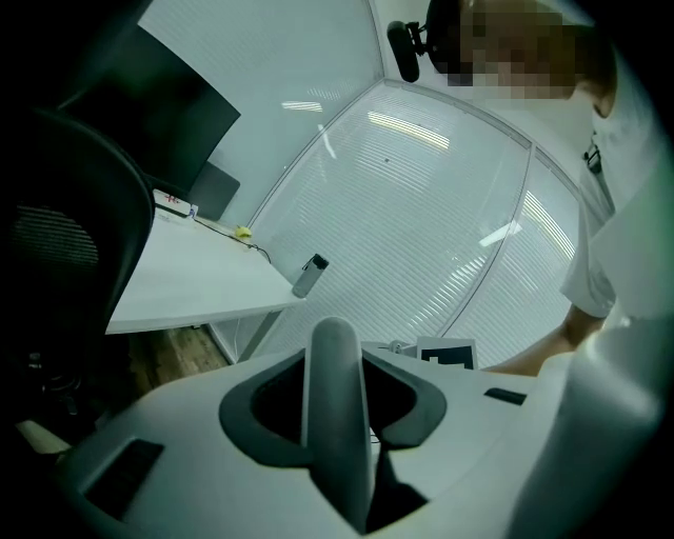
I want to know how far the surface at (382, 266) is from the camera. (in centimetres) Number only. 68.4
Please estimate how far the surface at (362, 171) lies from the surface at (410, 248). (in centimetres) Number only. 47.6
Looking at this photo, what's the depth of the surface at (225, 167) in centimetres? Number only. 59.1
Depth order question: does the surface at (410, 248) come after the surface at (284, 275) going away from the camera? No
I want to know how far the surface at (343, 294) is from the camera. (in centimetres) Number only. 72.4
